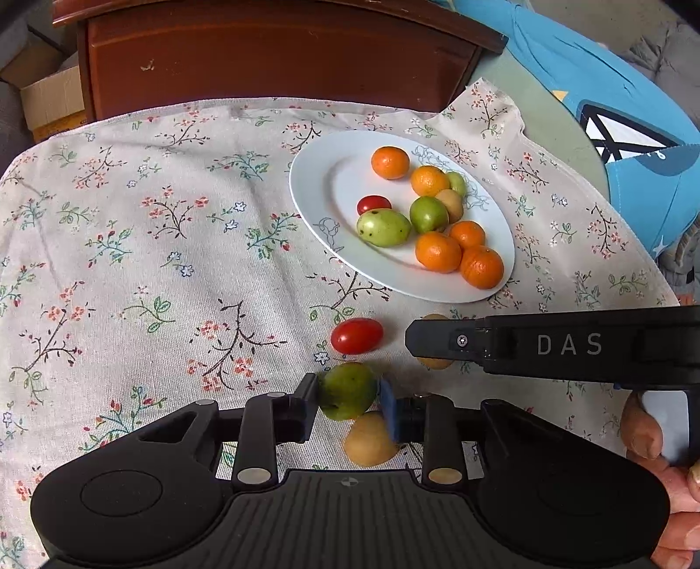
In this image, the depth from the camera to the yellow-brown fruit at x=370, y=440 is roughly 0.140 metres.
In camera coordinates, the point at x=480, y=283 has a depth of 0.215 metres.
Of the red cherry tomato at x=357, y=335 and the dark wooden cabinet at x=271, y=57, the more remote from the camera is the dark wooden cabinet.
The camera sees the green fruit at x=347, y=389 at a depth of 0.144 metres.
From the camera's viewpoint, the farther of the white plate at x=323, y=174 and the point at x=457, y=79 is the point at x=457, y=79.
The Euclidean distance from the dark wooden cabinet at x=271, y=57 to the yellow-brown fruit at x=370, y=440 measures 0.335 metres.
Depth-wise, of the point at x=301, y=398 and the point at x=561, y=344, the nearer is the point at x=561, y=344.
